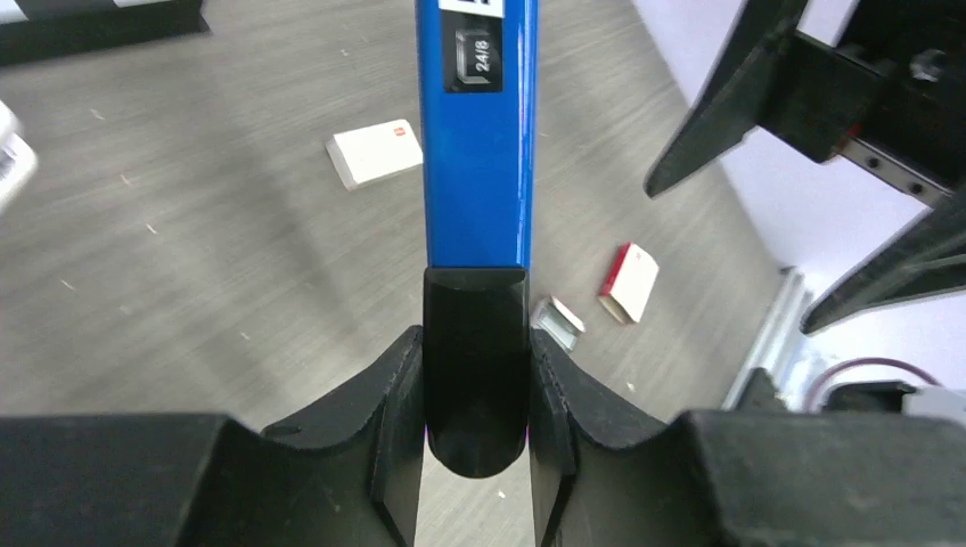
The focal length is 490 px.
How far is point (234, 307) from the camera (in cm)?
25.8
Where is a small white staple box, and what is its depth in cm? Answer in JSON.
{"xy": [377, 150], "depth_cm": 31.2}
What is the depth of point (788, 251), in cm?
67.0
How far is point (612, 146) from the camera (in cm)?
49.2
